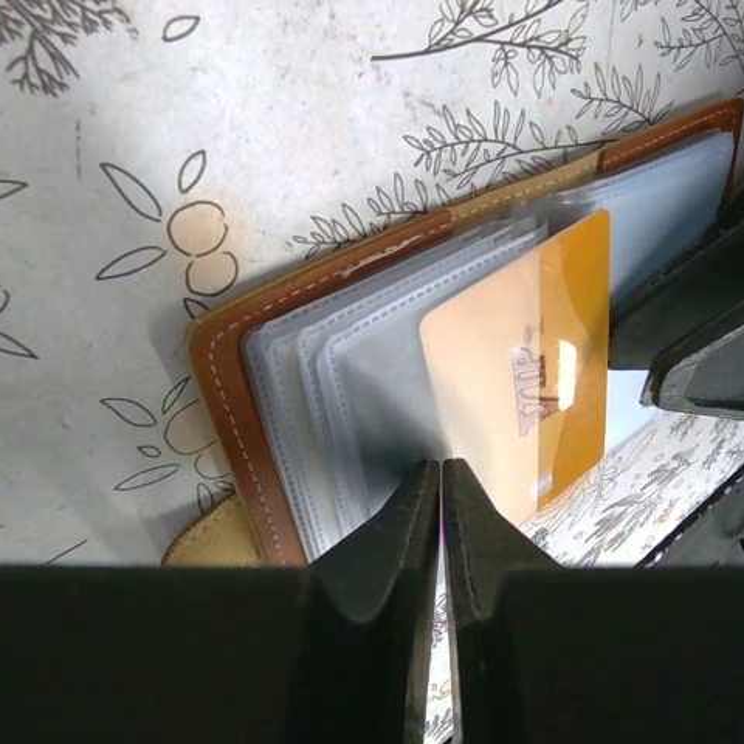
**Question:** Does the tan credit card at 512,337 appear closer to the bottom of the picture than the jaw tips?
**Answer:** No.

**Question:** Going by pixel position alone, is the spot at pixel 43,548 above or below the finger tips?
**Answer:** Below.

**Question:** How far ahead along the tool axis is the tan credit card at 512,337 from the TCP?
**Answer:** 21 mm.

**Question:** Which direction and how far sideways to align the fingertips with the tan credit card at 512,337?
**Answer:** 16 mm to the right.

